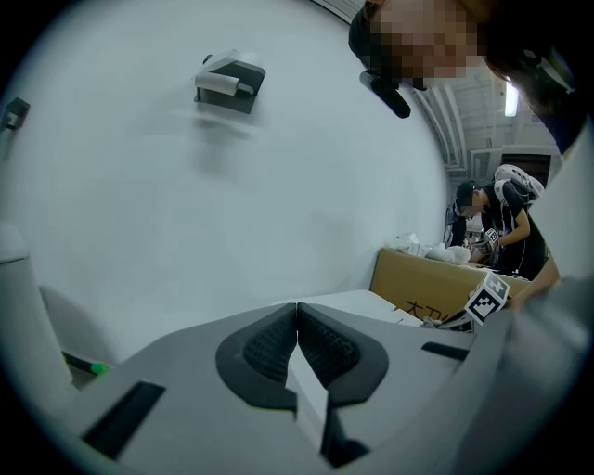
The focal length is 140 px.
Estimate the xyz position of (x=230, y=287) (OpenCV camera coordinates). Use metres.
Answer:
(-0.198, 0.156, 0.382)

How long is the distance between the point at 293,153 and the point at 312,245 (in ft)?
1.05

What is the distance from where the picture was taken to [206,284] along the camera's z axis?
13.67 inches

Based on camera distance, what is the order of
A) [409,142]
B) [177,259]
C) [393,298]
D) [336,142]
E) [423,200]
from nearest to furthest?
[177,259]
[336,142]
[393,298]
[409,142]
[423,200]

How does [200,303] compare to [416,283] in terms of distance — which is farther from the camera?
[416,283]

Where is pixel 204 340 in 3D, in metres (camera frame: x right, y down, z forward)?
(-0.047, 0.054, 0.054)

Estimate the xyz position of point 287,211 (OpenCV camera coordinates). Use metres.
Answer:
(-0.031, -0.073, 0.437)

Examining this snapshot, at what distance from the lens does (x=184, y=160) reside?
0.28m

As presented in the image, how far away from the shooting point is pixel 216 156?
31.9cm

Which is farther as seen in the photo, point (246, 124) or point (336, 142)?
point (336, 142)

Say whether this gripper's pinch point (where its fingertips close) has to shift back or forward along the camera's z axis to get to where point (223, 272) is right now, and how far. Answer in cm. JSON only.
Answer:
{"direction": "forward", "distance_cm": 25.8}

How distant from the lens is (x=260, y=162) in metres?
0.38

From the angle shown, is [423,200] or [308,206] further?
[423,200]

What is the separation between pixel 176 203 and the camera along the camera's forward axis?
0.953 ft

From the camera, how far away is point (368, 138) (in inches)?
22.55

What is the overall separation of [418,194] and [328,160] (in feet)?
3.23

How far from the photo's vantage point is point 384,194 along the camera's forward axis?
2.208 ft

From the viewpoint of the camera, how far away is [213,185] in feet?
1.08

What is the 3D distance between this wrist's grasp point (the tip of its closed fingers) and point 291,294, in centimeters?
41.1

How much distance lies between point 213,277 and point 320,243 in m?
0.37

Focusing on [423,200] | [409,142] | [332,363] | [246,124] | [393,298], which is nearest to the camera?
[332,363]

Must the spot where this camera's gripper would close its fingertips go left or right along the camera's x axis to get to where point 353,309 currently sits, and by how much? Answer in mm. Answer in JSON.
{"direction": "right", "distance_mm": 151}

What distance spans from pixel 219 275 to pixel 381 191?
2.646ft

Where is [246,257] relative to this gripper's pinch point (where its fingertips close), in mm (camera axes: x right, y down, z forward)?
(-157, 13, 286)

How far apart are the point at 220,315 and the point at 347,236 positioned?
1.825ft

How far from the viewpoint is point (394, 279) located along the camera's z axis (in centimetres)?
60.0

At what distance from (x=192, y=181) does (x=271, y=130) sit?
276 mm
